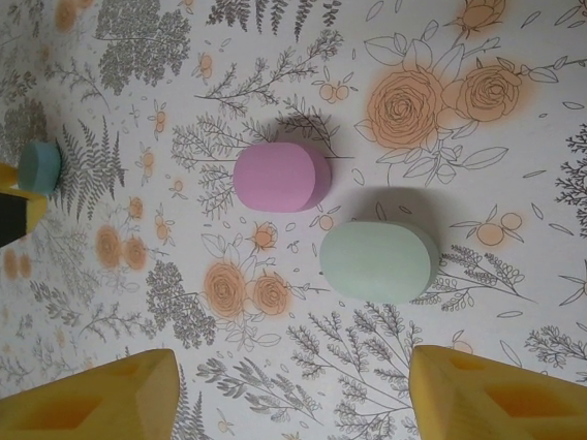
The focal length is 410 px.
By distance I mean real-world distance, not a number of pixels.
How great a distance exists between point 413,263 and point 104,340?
320mm

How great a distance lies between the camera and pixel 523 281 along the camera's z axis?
0.187m

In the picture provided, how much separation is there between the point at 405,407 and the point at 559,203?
13.1 cm

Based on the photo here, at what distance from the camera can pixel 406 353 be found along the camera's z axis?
22.0cm

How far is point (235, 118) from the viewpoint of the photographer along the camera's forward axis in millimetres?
277

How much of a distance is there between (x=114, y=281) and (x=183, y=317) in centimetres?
9.5

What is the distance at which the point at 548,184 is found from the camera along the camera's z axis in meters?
0.179

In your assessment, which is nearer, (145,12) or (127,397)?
(127,397)

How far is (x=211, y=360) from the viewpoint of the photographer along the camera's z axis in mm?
303

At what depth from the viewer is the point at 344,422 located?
24.3 cm

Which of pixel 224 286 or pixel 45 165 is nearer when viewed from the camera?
pixel 224 286

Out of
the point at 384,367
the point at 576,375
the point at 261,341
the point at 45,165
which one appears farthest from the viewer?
the point at 45,165

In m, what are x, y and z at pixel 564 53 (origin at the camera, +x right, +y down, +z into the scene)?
(0.117, -0.072, 0.172)

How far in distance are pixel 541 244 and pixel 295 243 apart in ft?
0.437

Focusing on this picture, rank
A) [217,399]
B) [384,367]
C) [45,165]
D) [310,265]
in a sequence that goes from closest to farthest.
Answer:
1. [384,367]
2. [310,265]
3. [217,399]
4. [45,165]

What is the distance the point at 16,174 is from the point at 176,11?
0.252m

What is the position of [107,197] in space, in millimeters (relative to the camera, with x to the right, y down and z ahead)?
(-170, -20, 367)

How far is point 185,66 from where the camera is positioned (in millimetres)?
301

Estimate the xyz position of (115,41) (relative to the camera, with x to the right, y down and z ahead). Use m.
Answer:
(-0.157, -0.157, 0.348)

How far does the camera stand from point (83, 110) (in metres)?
0.382

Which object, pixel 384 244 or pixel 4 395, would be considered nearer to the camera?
pixel 384 244

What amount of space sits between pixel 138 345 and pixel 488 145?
1.036 feet

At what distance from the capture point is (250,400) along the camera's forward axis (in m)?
0.284
